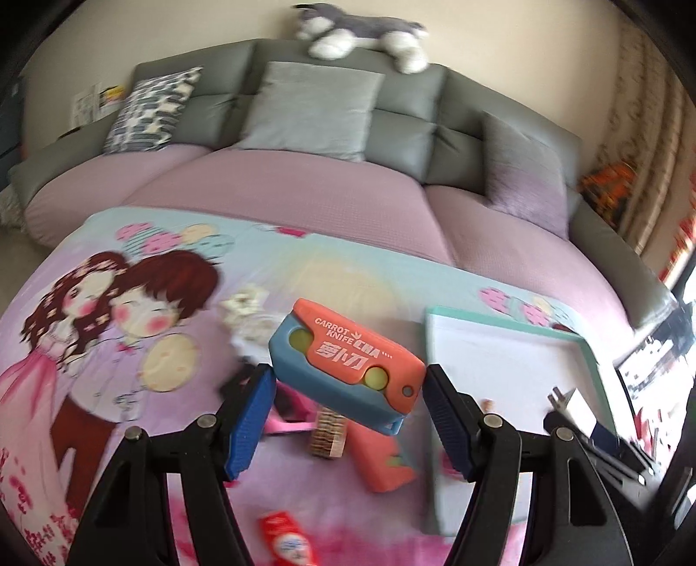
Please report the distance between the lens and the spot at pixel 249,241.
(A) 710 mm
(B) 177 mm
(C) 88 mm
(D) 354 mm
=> D
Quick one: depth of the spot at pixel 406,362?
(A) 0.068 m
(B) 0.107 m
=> B
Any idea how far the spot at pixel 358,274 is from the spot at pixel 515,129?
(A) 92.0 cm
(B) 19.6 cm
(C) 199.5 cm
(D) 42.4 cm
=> A
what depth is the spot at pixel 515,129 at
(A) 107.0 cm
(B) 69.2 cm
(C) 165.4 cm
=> B
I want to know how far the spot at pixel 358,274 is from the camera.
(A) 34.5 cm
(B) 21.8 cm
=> A
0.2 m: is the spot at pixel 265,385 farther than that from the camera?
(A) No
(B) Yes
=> A
